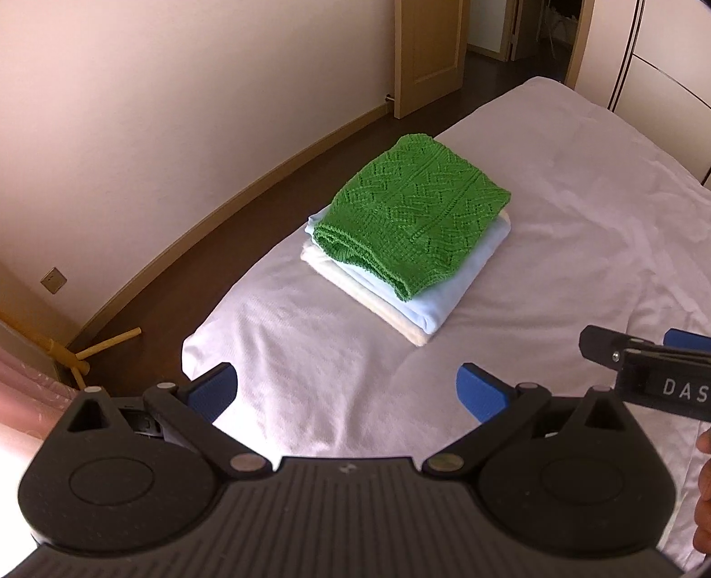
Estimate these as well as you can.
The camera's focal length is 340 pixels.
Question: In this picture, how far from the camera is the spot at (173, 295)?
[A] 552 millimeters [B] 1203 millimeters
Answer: B

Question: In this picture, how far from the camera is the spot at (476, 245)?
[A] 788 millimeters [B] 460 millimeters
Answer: B

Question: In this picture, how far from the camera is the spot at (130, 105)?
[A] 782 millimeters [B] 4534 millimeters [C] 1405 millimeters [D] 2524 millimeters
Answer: A

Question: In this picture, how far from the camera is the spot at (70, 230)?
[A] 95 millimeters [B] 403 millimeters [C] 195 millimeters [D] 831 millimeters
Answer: D

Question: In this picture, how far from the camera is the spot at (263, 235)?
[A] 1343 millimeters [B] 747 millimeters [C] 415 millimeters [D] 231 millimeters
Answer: A

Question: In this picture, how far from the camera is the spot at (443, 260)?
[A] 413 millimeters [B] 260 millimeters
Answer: A

